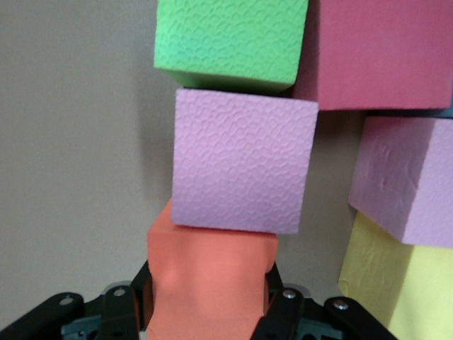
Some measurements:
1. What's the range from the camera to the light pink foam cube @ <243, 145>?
around 11.7 centimetres
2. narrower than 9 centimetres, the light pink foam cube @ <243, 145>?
yes
